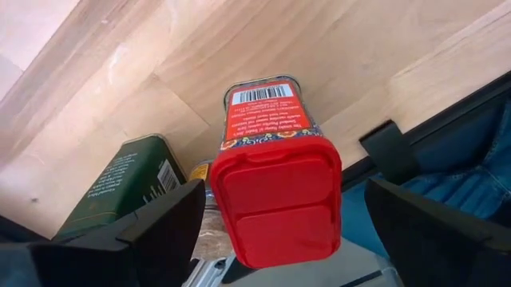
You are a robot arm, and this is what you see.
Operator: How far into the scene is the red spice box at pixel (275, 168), counting from the camera? A rough figure will do.
Robot: 0.09 m
Operator: Which way, up or down in the wrist camera picture, should the jaws move so they point straight at the red spice box?
Robot: up
